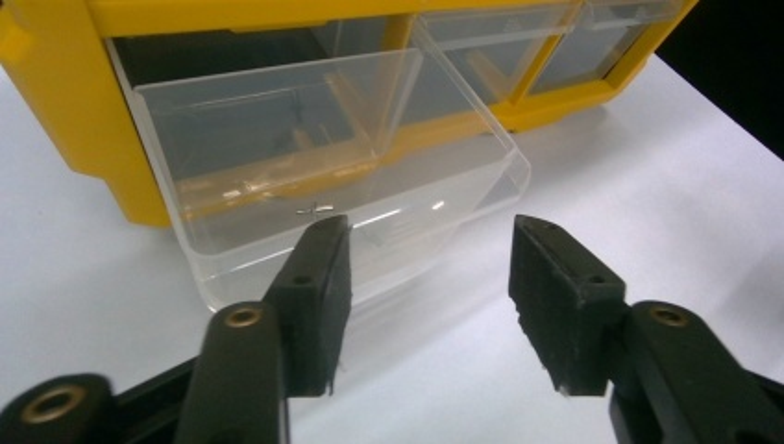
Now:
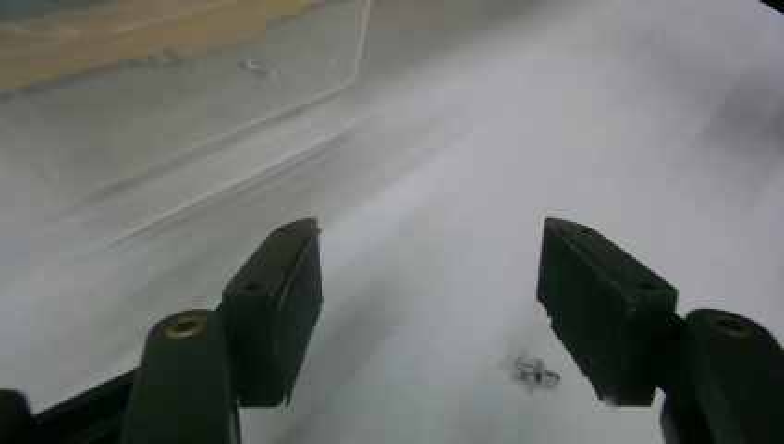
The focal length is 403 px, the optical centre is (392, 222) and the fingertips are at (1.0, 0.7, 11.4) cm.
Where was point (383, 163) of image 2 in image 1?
[447, 308]
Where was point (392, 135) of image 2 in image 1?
[458, 282]
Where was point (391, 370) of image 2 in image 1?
out of view
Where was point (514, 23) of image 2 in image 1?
[571, 179]
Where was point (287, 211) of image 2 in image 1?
[369, 343]
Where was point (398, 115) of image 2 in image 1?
[465, 263]
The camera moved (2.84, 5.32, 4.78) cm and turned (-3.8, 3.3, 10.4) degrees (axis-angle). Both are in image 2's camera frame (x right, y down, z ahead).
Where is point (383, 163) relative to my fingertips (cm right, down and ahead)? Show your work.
In image 1: (447, 308)
Lens distortion: small
Corrected for the turn = (447, 308) rotated by (3.8, -3.3, -10.4) degrees = (435, 271)
Disparity in y = 271 - 163 = 108 px
Pixels from centre = 271 - 222 = 49 px
Depth = (focal length * move down - pixels from centre * move ahead) / disparity = (403 * 5.32 - 49 * 4.78) / 108 = (2143.96 - 234.22) / 108 = 1909.74 / 108 = 17.7 cm
Right of the camera = (x - centre x) * depth / focal length = (383 - 392) * 17.7 / 403 = -0.4 cm
Down from the camera = (y - centre y) * depth / focal length = (163 - 222) * 17.7 / 403 = -2.6 cm
Offset = (right, down, depth) - fingertips = (-0.4, -2.6, 17.7) - (1.0, 0.7, 11.4) = (-1.4, -3.3, 6.3) cm
Would closing now pinch that exact spot? no
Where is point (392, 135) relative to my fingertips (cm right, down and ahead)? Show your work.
In image 1: (458, 282)
Lens distortion: small
Corrected for the turn = (458, 282) rotated by (3.8, -3.3, -10.4) degrees = (441, 244)
Disparity in y = 244 - 135 = 109 px
Pixels from centre = 244 - 222 = 22 px
Depth = (focal length * move down - pixels from centre * move ahead) / disparity = (403 * 5.32 - 22 * 4.78) / 109 = (2143.96 - 105.16) / 109 = 2038.8 / 109 = 18.7 cm
Right of the camera = (x - centre x) * depth / focal length = (392 - 392) * 18.7 / 403 = 0.0 cm
Down from the camera = (y - centre y) * depth / focal length = (135 - 222) * 18.7 / 403 = -4.0 cm
Offset = (right, down, depth) - fingertips = (0.0, -4.0, 18.7) - (1.0, 0.7, 11.4) = (-1.0, -4.7, 7.3) cm
Would closing now pinch that exact spot? no
